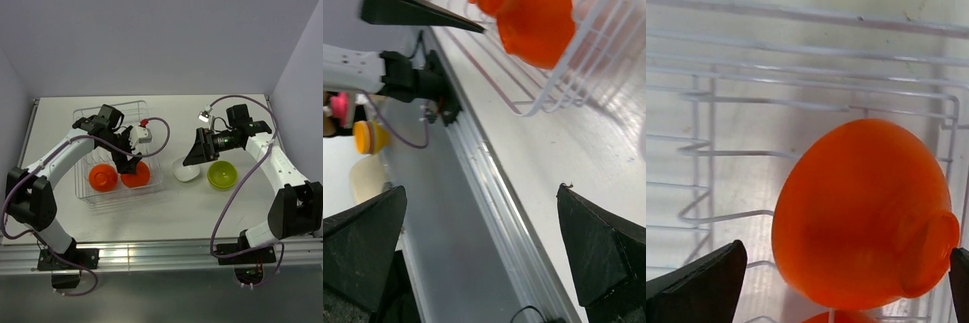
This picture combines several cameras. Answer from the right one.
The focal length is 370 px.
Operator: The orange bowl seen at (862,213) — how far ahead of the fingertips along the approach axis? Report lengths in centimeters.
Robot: 2.3 centimeters forward.
